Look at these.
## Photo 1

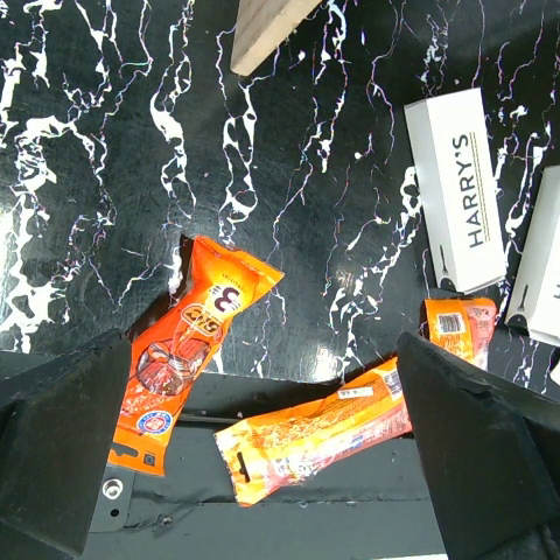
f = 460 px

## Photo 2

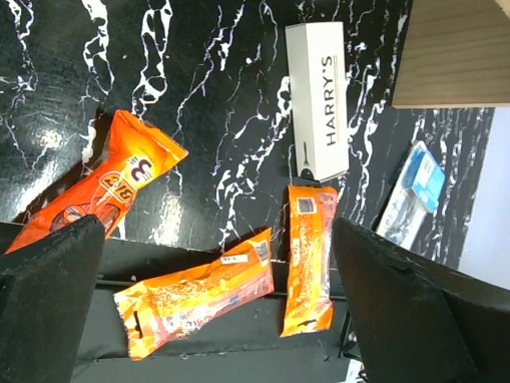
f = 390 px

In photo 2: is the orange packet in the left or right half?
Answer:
Left.
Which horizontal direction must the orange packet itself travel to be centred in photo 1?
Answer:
Right.
